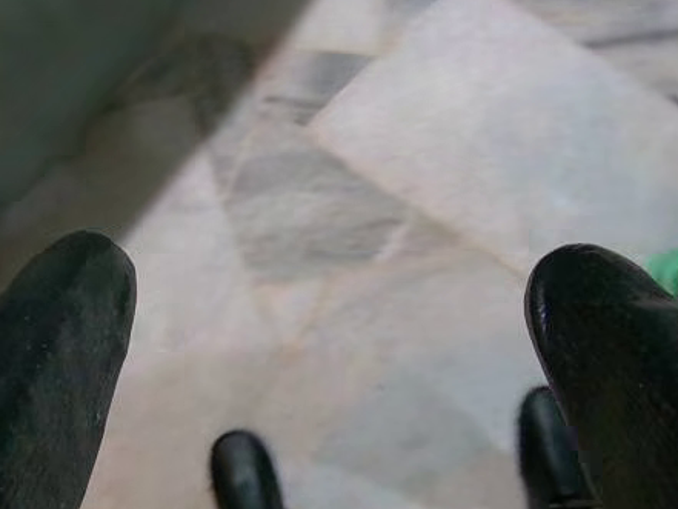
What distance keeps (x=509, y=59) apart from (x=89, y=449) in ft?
2.567

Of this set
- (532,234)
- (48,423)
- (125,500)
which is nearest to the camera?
(48,423)

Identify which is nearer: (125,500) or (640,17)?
(125,500)

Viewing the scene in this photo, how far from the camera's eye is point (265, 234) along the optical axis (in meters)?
0.701

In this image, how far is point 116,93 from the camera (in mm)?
729

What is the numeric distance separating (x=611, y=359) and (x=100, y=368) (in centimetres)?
6.6

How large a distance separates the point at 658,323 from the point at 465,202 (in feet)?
2.195

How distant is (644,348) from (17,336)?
0.071 metres

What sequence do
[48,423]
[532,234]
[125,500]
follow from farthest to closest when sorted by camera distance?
[532,234] > [125,500] > [48,423]

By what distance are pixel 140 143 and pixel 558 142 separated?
49.7 centimetres

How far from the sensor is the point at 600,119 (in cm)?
78.4

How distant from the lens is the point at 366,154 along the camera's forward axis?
0.730 meters

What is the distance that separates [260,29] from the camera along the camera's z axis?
0.758 m

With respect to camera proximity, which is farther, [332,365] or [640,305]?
[332,365]

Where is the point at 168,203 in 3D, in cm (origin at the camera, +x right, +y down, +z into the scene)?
(-19.5, -5.8, 69.8)

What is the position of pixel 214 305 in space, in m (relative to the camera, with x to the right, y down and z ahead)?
(-0.137, 0.056, 0.681)

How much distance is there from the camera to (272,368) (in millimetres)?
678

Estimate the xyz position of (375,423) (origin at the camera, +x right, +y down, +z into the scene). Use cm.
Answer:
(3.8, 18.1, 68.3)

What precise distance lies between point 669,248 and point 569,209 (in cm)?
12.6

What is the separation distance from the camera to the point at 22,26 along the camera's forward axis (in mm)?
335

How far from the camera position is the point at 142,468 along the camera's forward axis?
64.6 centimetres

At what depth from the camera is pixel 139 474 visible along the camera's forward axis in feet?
2.116
